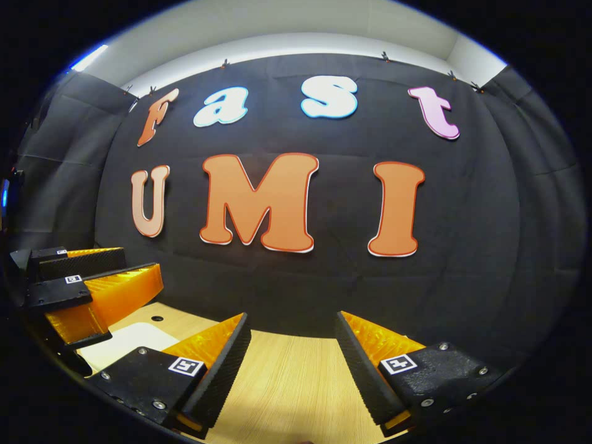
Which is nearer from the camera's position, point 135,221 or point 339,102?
point 339,102

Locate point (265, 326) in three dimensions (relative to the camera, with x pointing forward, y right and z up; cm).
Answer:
(61.8, -10.3, -40.4)

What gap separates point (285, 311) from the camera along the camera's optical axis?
60.1 cm

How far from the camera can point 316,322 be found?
588mm

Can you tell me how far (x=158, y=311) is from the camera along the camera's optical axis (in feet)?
2.194

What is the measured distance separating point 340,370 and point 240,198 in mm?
661

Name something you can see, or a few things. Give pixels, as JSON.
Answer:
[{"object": "bench", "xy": [287, 396]}]

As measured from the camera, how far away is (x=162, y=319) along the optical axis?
610 mm

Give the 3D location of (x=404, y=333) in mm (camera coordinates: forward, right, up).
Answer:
(546, 393, -426)

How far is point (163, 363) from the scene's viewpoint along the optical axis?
0.055m

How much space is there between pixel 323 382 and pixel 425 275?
47.1 centimetres

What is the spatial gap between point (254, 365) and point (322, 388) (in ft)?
0.719

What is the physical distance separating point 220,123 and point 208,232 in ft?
1.407

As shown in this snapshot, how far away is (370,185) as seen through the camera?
54.1 cm

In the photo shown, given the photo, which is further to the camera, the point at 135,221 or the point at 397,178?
the point at 135,221

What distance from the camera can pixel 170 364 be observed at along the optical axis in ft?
0.183

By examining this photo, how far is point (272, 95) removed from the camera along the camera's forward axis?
565 millimetres
